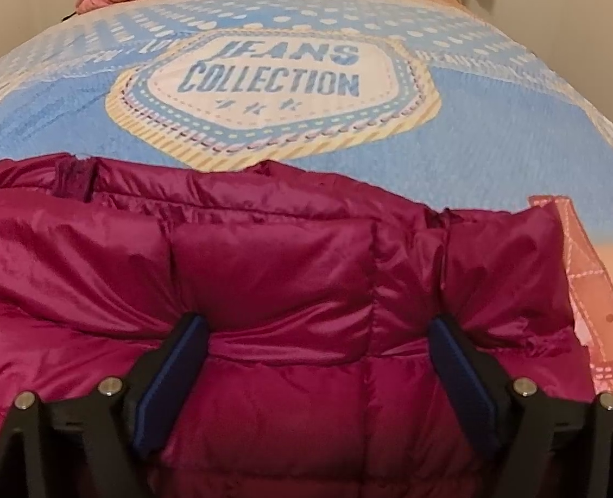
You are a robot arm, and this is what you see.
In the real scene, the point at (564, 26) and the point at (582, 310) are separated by 192cm, point to point.
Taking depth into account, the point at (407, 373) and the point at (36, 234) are 15cm apart.
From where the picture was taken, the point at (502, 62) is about 40cm away.
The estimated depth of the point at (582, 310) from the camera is 14cm.
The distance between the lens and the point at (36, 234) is 10cm.
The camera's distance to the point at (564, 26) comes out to 104cm.
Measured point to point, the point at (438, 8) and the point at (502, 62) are 47cm apart.
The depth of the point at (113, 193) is 13cm.
